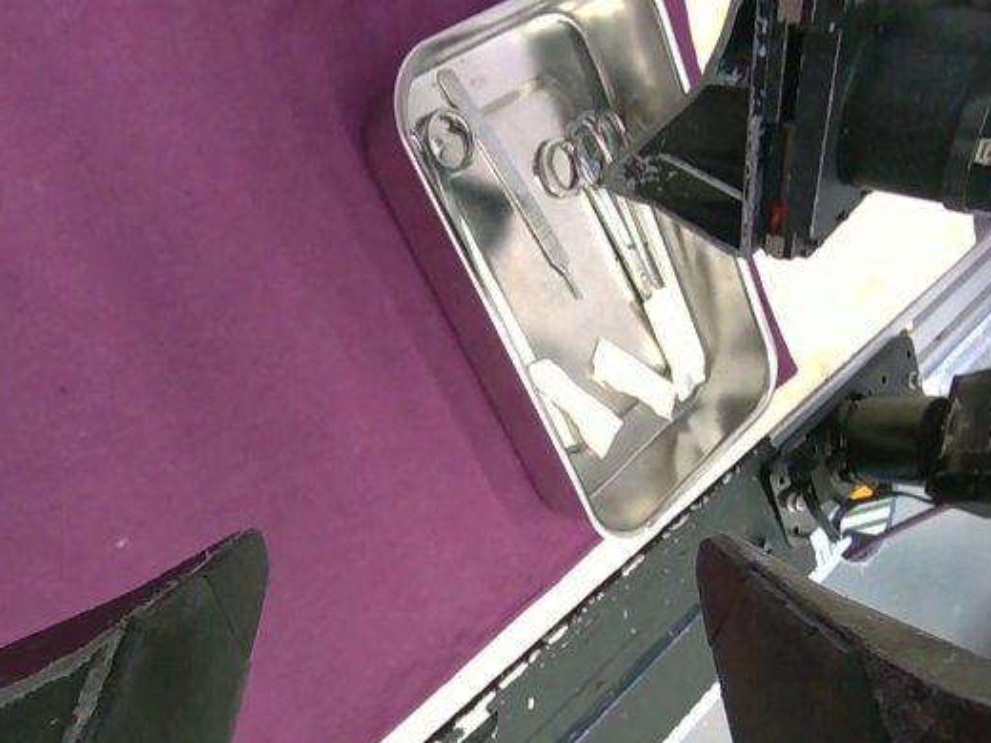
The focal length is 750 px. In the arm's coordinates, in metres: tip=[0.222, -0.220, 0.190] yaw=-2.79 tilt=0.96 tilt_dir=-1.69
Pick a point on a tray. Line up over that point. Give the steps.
Tray: at (538, 65)
Where the gripper would land: (246, 487)
Error right in the image ≈ 0.141 m
Error up in the image ≈ 0.198 m
Image right, in the arm's axes = (cos(yaw), sin(yaw)) = (cos(-2.79), sin(-2.79)) = (-0.939, -0.344)
Image up, in the arm's axes = (-sin(yaw), cos(yaw)) = (0.344, -0.939)
Move = error right × image right + error up × image up = 0.141 × (-0.939, -0.344) + 0.198 × (0.344, -0.939) = (-0.064, -0.234) m
Goal = tip + move = (0.222, -0.220) + (-0.064, -0.234) = (0.158, -0.454) m
Length of the move = √((-0.064)² + (-0.234)²) = 0.243 m
Lined up before the move (within 0.02 m)? 0.243 ≥ 0.02, so no
